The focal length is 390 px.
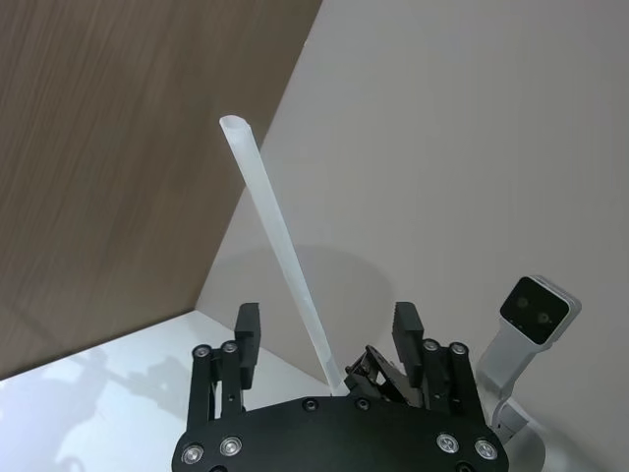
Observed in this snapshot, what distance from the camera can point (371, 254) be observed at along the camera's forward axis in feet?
2.243

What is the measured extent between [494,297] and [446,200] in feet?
0.587

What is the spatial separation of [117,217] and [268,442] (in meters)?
0.423

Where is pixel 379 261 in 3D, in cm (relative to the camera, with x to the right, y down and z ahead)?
(11.6, 4.0, 68.1)

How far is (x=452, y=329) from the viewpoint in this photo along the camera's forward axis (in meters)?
0.656

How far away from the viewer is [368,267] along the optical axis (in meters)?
0.687

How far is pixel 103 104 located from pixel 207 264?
0.410 meters

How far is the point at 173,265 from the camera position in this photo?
632mm

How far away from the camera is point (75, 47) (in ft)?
1.063

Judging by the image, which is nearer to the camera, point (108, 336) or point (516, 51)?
point (108, 336)

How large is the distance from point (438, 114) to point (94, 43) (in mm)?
504

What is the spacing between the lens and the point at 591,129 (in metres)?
0.587

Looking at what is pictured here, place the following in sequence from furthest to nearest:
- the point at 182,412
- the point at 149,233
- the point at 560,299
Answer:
the point at 149,233 → the point at 182,412 → the point at 560,299

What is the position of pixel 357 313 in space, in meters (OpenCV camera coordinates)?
(0.078, 0.135, 0.697)

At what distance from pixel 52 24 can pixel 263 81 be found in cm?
35.7

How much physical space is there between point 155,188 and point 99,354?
0.778 feet

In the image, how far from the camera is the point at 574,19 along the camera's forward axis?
58.4cm

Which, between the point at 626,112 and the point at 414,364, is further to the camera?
the point at 626,112

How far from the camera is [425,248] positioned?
659 mm

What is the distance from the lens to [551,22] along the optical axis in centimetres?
59.1

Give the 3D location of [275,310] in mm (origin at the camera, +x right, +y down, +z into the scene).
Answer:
(-72, 137, 737)

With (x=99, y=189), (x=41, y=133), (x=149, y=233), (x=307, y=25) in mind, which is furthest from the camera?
(x=307, y=25)

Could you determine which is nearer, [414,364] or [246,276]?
[414,364]
